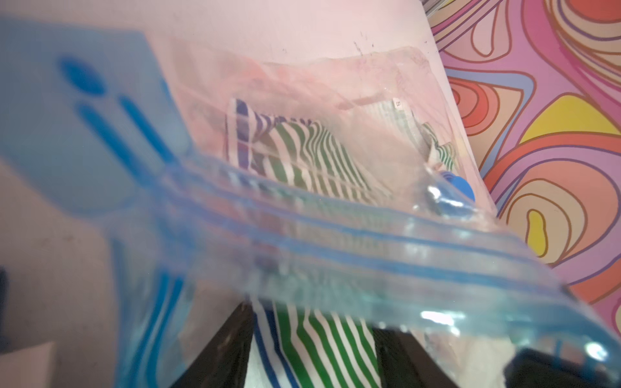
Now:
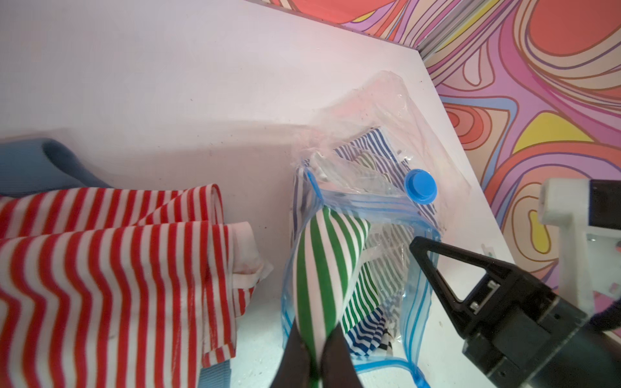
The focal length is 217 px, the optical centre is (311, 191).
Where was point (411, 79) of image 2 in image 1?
[416, 37]
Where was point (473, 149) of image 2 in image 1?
[474, 135]
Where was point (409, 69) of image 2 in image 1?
[414, 23]
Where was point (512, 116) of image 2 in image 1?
[526, 97]
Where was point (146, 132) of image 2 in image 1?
out of view
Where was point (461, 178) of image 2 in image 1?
[467, 171]
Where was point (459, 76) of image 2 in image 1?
[465, 42]
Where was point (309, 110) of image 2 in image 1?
[280, 52]
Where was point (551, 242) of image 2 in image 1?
[548, 247]
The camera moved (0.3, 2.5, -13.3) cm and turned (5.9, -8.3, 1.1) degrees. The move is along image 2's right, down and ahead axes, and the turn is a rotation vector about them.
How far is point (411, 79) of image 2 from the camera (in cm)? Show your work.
In image 1: (416, 37)
Lens distortion: small, but non-square pixels can throw off triangulation
Depth by eye ≈ 51.3 cm
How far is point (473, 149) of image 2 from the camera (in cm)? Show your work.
In image 1: (474, 135)
Lens distortion: small
With the camera's turn undone = (474, 135) rotated by (-5.9, 8.3, -1.1) degrees = (524, 149)
Shift in x = 524 - 473 = 51 px
Pixels from centre = 524 - 311 = 213 px
Depth = (focal length · move right - pixels from centre · move ahead) / shift = (217 · 0.3 - 213 · (-13.3)) / 51 = (65.1 - (-2832.9)) / 51 = 2898 / 51 = 56.8 cm
